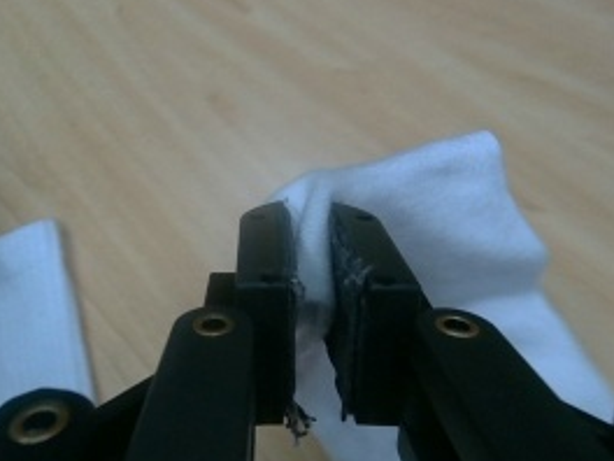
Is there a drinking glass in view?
No, there is no drinking glass in view.
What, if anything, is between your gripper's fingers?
A piece of white cloth is pinched between my gripper's fingers.
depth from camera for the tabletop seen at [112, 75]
around 24.9 centimetres
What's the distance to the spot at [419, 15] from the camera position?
around 27.3 centimetres
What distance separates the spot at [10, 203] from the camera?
around 21.0 centimetres
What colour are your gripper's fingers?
My gripper's fingers are black.
